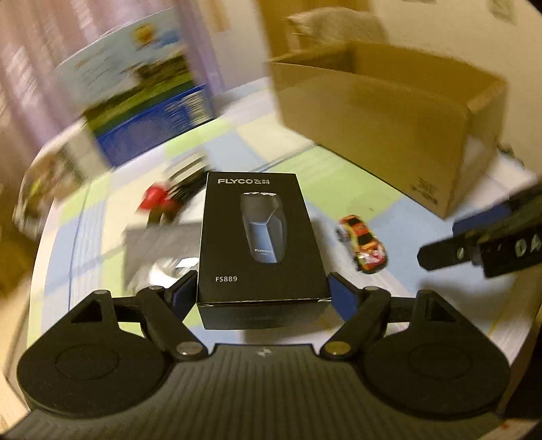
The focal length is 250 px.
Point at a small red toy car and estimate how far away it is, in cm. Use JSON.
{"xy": [368, 251], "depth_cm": 20.3}
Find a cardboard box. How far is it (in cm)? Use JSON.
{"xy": [415, 118], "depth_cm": 18.7}
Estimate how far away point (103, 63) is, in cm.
36.0
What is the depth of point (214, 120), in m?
0.537
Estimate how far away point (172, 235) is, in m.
0.236
